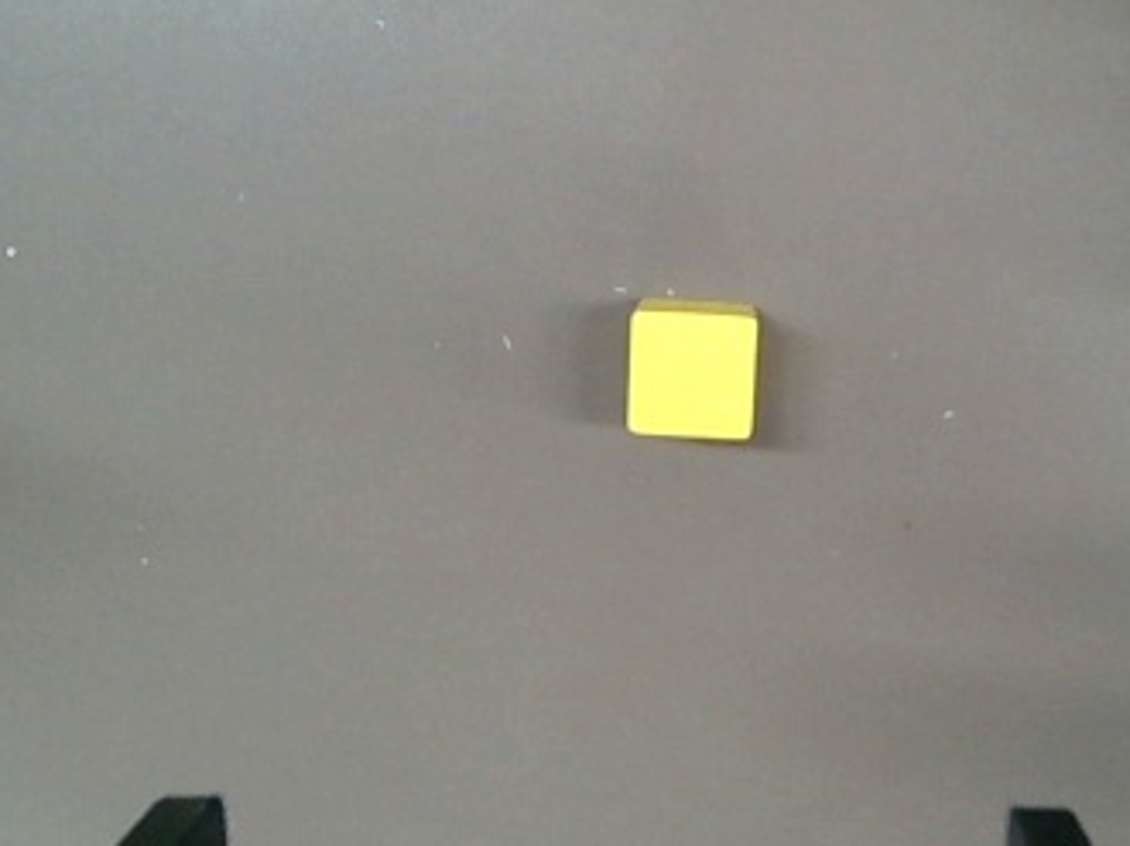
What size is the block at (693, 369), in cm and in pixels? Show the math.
Physical size: about 5.6 cm
Opposite edges: (690, 441), (696, 301)
Size in the image = sqrt((696 - 690)^2 + (441 - 301)^2) = 140 px
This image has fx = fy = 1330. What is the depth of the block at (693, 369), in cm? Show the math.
Depth = focal length * physical size / size in the image = 1330 * 5.6 / 140 = 53.2 cm
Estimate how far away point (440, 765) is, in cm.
60.6
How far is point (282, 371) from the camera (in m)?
0.58
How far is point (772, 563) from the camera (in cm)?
58.8
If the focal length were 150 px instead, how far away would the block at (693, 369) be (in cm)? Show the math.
Depth = focal length * physical size / size in the image = 150 * 5.6 / 140 = 6.0 cm
